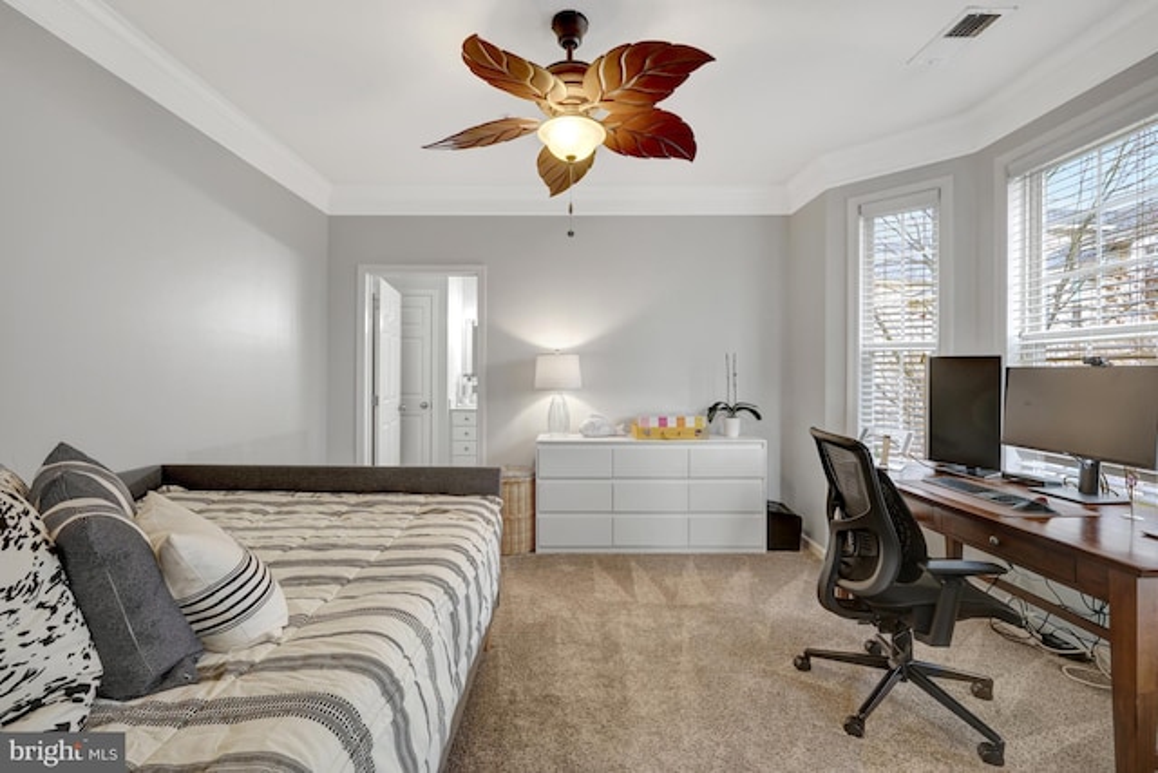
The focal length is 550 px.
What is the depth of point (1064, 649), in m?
2.377
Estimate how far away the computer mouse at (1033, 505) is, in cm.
195.1
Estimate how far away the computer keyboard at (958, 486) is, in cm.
234.8
